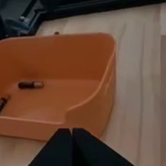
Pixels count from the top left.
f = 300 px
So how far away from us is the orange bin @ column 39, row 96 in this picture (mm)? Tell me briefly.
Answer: The estimated depth of the orange bin @ column 39, row 96 from the camera is 451 mm.
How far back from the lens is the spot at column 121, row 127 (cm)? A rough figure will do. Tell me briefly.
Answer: The distance between the lens and the spot at column 121, row 127 is 37 cm.
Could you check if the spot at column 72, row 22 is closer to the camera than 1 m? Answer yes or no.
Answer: Yes
